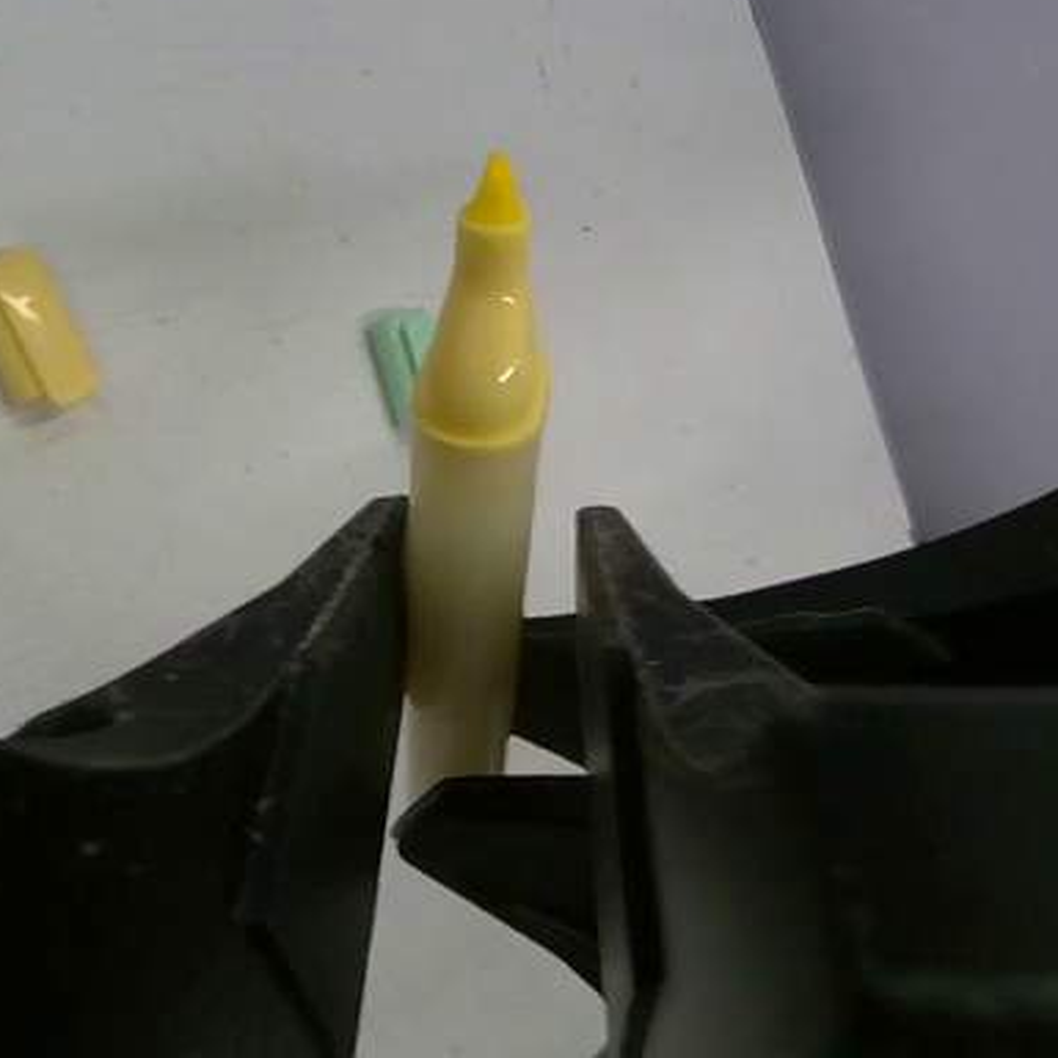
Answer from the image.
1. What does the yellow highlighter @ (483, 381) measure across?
I'd estimate 0.014 m.
